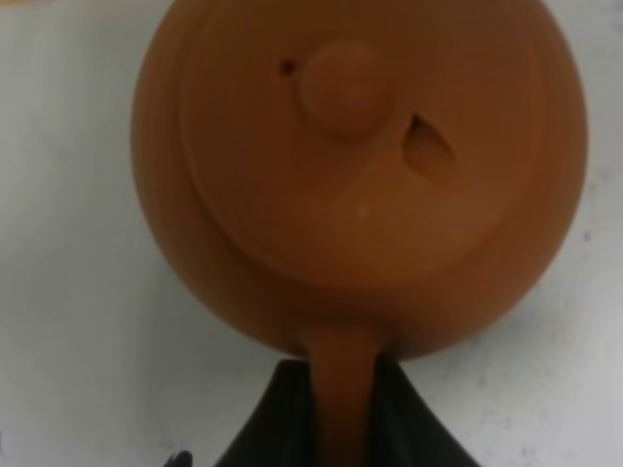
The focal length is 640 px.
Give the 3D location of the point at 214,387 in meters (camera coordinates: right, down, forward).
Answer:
(-0.028, 0.044, 0.187)

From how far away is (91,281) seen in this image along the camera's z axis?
0.642 ft

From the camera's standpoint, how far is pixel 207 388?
187 millimetres

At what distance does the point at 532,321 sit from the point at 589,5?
0.265 ft

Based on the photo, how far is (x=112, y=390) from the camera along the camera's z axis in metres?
0.195

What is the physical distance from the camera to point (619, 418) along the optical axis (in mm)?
164

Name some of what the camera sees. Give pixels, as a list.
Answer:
- brown teapot [357,162]

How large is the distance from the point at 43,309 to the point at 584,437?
15.8cm

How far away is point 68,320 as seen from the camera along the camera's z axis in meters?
0.198

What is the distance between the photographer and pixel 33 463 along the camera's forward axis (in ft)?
0.665

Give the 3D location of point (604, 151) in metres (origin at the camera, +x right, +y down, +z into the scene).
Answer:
(0.073, -0.020, 0.161)

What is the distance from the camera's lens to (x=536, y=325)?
168mm

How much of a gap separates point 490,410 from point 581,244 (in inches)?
1.96

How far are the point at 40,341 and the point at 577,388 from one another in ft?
0.508

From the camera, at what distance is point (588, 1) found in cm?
16.0
